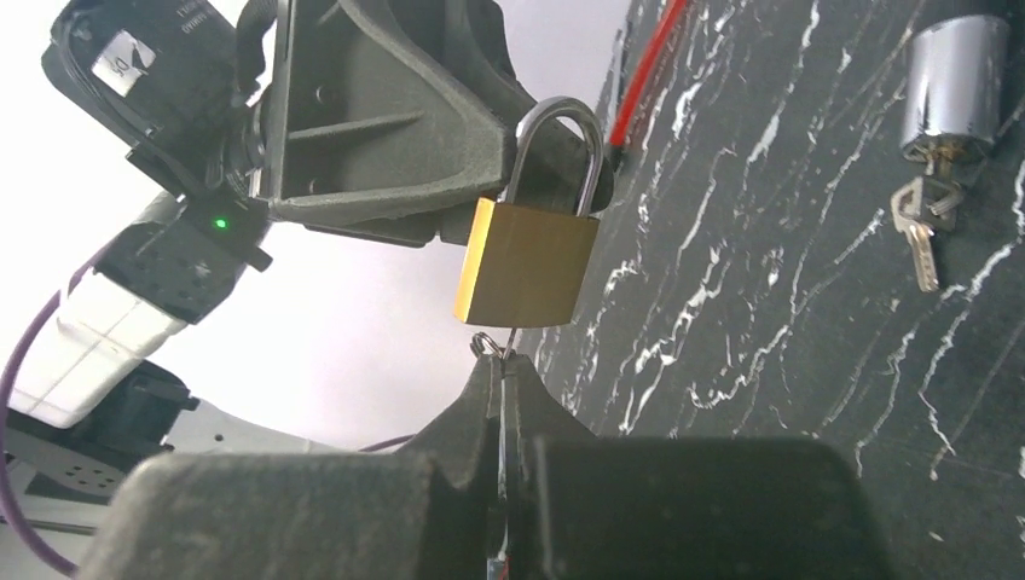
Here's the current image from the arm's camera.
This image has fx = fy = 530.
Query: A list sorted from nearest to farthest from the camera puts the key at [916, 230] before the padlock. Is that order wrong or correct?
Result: Wrong
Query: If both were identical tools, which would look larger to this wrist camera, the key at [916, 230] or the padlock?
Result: The padlock
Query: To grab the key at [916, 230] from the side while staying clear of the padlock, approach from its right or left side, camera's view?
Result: Right
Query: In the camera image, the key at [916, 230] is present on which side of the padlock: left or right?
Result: Right
